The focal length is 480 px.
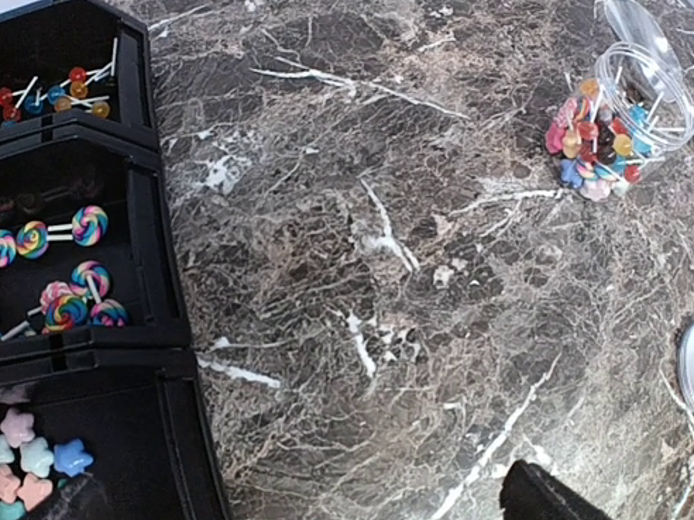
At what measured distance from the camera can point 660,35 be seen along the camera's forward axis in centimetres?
38.3

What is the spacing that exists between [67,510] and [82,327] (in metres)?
0.13

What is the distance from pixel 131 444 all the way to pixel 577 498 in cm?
24.0

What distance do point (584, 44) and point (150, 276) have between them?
45.4 centimetres

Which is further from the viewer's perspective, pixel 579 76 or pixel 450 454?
pixel 579 76

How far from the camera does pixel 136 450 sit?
0.24m

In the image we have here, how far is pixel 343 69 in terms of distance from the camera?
35.6 centimetres

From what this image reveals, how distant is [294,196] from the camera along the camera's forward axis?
1.025ft

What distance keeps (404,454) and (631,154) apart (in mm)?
252

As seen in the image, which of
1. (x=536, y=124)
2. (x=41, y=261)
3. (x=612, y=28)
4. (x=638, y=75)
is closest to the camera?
(x=41, y=261)

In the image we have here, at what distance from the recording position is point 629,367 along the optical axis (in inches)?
12.14

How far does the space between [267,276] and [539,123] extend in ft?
0.83

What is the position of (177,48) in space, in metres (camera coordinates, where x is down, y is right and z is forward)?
(-0.168, -0.132, 0.342)

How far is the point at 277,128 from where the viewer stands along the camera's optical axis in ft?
1.08

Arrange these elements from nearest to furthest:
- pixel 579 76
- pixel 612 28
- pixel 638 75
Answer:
pixel 638 75, pixel 579 76, pixel 612 28

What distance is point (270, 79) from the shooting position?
1.124ft

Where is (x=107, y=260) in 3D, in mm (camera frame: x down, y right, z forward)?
(1, -148, 276)

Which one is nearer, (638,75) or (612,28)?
(638,75)

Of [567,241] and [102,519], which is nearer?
[102,519]

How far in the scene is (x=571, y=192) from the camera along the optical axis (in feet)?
1.15

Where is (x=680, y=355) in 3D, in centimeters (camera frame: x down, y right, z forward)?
(7.6, 26.5, 31.7)

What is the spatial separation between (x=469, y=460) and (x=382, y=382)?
0.239 feet

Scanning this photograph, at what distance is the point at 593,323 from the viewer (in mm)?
316
